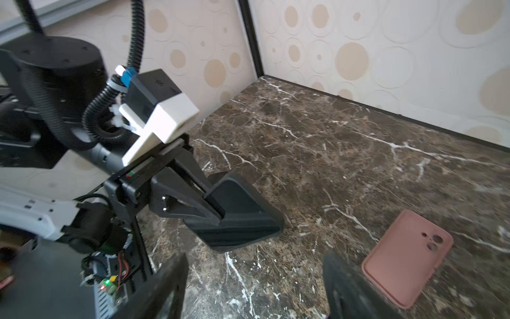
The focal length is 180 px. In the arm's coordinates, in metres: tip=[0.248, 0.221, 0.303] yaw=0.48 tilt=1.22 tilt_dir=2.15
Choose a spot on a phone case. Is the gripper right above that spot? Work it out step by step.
Phone case: pixel (401, 264)
Where the gripper would land: (296, 308)
Offset right in the picture ≈ 0.186 m
Offset up in the picture ≈ 0.051 m
Picture right, in the arm's axes = (cos(yaw), sin(yaw)) = (cos(0.48), sin(0.48)) = (0.887, 0.462)
Picture up, in the arm's axes = (-sin(yaw), cos(yaw)) = (-0.462, 0.887)
Move = offset right · picture right + offset up · picture up = 0.186 · (0.887, 0.462) + 0.051 · (-0.462, 0.887) = (0.141, 0.131) m
Goal = tip + move = (0.248, 0.221) + (0.141, 0.131) = (0.389, 0.352) m
Length of the move = √(0.141² + 0.131²) = 0.192 m
Lined up (within 0.02 m)? 0.192 ≥ 0.02, so no
